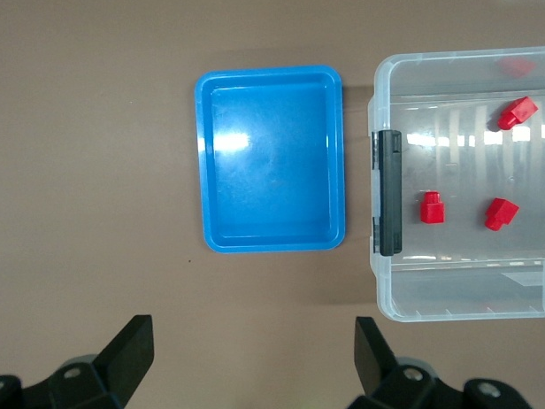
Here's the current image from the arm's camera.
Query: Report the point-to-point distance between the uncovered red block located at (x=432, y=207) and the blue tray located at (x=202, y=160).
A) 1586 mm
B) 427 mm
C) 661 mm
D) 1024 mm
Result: B) 427 mm
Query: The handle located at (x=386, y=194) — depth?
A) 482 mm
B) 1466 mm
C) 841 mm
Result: A) 482 mm
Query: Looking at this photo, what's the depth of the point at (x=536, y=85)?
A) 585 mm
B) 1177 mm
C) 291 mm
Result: A) 585 mm
